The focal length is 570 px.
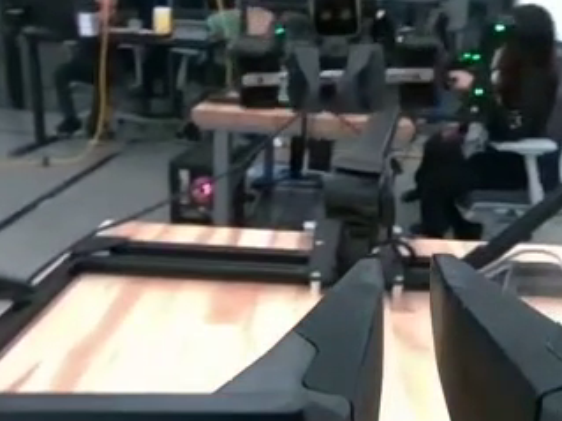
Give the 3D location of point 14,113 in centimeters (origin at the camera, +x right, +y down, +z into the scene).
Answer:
(-219.2, -81.4, 500.3)

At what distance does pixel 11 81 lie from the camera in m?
4.936

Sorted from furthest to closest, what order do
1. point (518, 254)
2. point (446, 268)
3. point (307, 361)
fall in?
point (518, 254) > point (446, 268) > point (307, 361)

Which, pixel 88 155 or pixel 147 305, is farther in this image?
pixel 88 155

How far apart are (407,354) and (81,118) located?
4615 mm

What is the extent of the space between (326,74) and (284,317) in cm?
31.0

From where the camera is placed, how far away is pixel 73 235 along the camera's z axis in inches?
122.19

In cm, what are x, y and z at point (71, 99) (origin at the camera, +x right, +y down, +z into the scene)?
(-165.0, -89.0, 473.6)

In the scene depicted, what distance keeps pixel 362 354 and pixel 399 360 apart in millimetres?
569

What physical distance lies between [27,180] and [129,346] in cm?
365.4

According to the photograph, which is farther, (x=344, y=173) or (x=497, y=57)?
(x=497, y=57)

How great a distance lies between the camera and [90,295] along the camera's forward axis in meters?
0.737

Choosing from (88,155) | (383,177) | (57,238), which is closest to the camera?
(383,177)

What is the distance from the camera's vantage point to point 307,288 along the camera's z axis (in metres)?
0.765

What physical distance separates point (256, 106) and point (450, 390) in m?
0.471

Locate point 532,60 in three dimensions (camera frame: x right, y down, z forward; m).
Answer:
(1.053, -0.625, 2.247)

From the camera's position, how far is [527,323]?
72 mm

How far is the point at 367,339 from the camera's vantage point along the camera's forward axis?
0.071m

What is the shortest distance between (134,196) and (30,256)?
3.075 ft

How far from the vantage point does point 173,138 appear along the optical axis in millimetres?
4894

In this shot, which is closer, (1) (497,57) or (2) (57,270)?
(2) (57,270)

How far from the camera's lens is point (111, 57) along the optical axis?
4.619m

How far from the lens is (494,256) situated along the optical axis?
0.736 m
